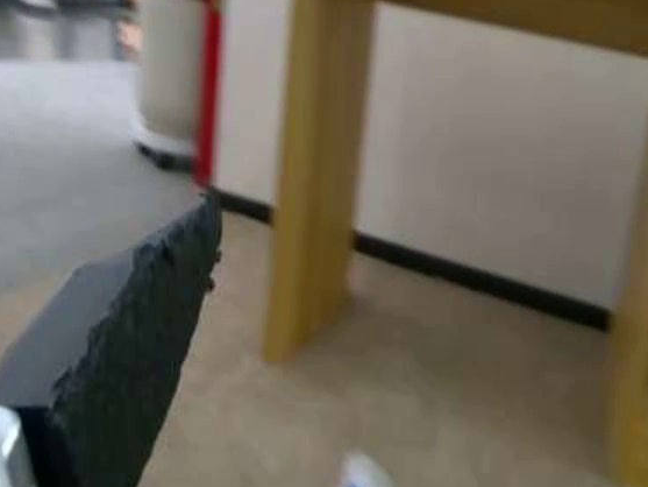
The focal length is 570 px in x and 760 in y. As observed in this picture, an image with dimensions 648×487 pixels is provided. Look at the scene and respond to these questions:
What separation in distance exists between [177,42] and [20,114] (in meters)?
0.963

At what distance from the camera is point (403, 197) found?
1.656 metres

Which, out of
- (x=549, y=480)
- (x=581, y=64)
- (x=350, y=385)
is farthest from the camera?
(x=581, y=64)

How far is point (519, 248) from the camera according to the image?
1527 mm

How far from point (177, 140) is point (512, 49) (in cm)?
126.8

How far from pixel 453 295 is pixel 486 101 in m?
0.416

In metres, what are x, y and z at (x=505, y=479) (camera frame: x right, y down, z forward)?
(0.307, 0.297, 0.918)

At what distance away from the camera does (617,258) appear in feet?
4.655

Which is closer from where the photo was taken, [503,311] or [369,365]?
[369,365]

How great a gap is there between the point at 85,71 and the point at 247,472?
348.4 cm

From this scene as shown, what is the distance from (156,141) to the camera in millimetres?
2194

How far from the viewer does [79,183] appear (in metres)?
1.960

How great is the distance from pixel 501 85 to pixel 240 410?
3.169 ft

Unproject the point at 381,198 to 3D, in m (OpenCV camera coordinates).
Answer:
(0.179, -0.102, 1.686)

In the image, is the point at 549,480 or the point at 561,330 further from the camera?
the point at 561,330

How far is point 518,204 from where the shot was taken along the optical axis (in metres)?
1.516

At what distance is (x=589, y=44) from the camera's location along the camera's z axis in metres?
1.115

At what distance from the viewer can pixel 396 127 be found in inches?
64.53

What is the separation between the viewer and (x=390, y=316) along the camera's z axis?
1.393m

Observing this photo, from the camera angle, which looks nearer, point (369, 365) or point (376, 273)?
point (369, 365)

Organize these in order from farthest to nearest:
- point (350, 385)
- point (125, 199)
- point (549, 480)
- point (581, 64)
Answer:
point (125, 199) → point (581, 64) → point (350, 385) → point (549, 480)

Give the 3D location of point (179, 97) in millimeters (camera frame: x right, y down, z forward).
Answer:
(-511, -402, 2146)

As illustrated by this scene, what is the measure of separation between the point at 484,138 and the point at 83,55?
12.374ft
